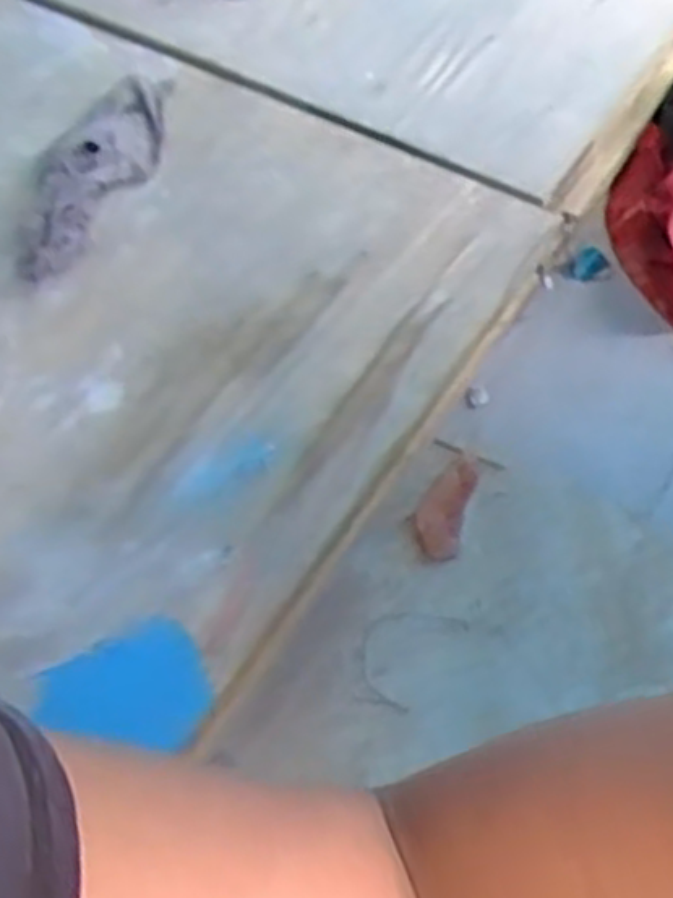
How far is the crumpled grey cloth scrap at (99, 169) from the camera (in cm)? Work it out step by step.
Opposite edges: (173, 87), (18, 258)
Physical size ≈ 19.2 cm
Size in the image = √((173 − 18)² + (258 − 87)²) = 231 px
Focal length ≈ 1180 px
Depth = focal length × physical size / size in the image = 1180 × 19.2 / 231 = 98.1 cm
